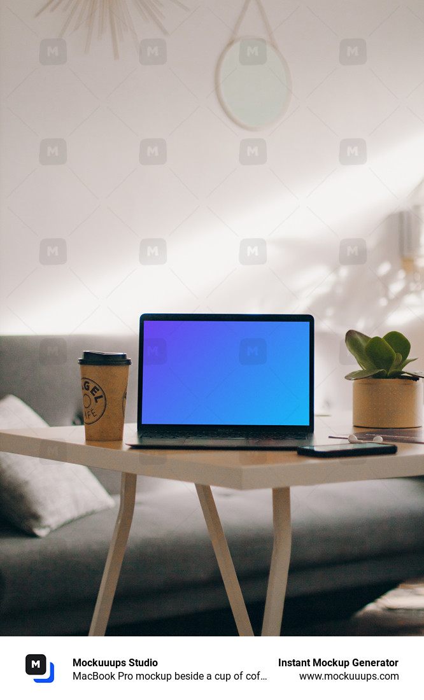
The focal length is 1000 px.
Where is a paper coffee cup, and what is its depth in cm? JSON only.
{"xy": [104, 394], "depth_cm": 162.7}
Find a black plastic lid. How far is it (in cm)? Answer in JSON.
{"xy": [104, 358], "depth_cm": 164.1}
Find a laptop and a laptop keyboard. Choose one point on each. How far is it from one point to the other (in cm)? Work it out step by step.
Laptop: pixel (225, 380), depth ≈ 181.9 cm
Laptop keyboard: pixel (223, 435), depth ≈ 169.0 cm
Gap in the image plane ≈ 8.8 cm
Depth gap = 181.9 − 169.0 = 12.9 cm
Distance = √(gap in the image plane² + depth gap²) = √(8.8² + 12.9²) = 15.6 cm
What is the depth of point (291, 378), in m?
1.816
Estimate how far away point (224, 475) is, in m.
1.346
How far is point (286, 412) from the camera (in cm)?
178.8
